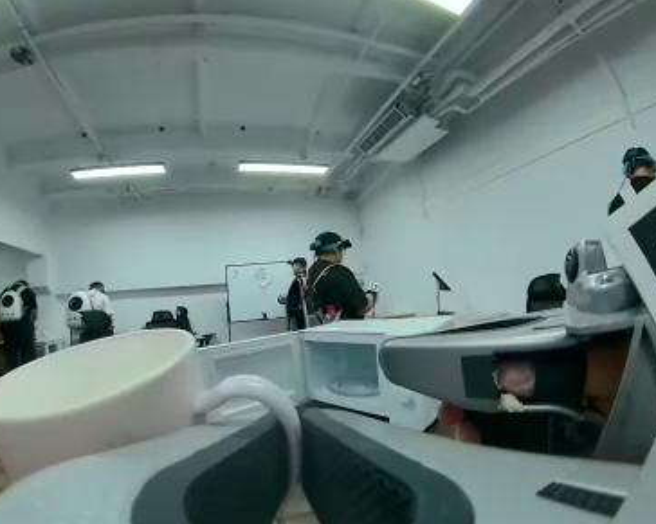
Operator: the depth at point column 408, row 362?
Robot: 0.5 feet.
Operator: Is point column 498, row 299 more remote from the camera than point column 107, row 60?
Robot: Yes.
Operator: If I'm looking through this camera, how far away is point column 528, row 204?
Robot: 7.9 feet.
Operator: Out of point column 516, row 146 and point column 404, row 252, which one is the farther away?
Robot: Point column 404, row 252.
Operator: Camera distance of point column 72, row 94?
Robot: 6.3 feet.
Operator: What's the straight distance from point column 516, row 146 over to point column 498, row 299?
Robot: 5.2 feet.
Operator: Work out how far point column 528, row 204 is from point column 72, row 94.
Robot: 15.7 feet.
